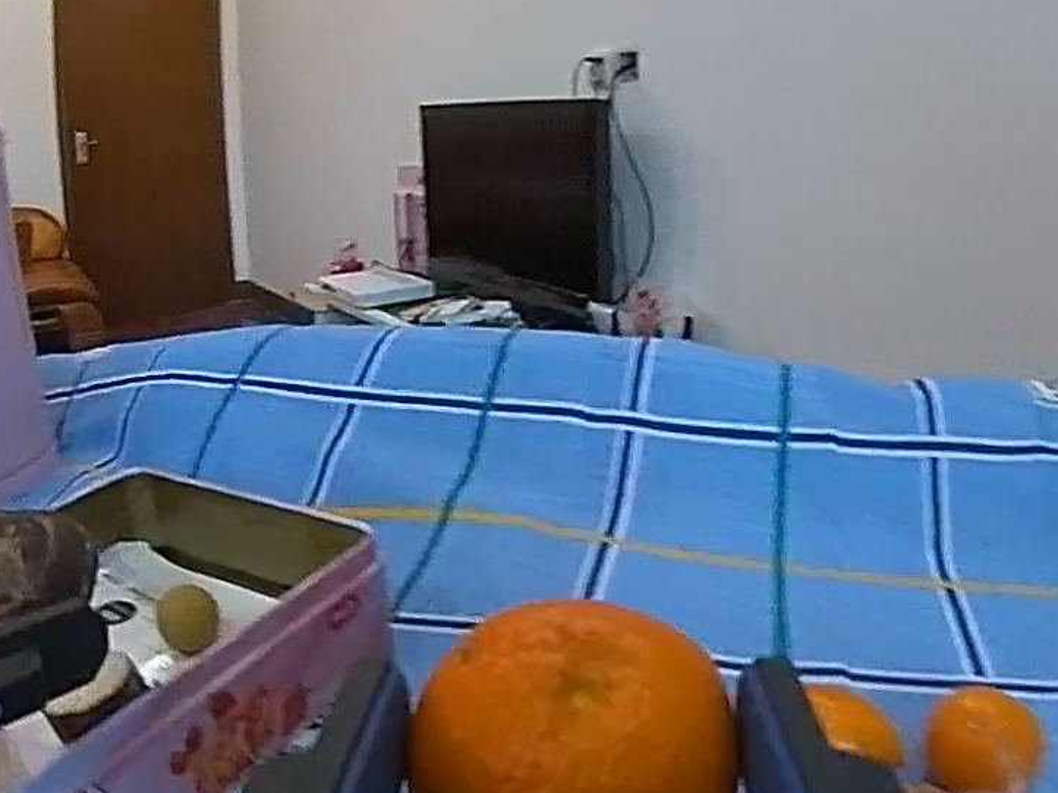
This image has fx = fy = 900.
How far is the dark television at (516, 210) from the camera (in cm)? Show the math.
Physical span ≈ 43.0 cm
Endpoints: (515, 102), (518, 278)
Span in pixels = √((518 - 515)² + (278 - 102)²) = 176 px
Distance = focal length × physical span / span in pixels = 900 × 43.0 / 176 = 219.9 cm
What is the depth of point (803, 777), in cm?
8.9
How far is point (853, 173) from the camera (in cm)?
149.7
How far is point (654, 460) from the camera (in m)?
0.44
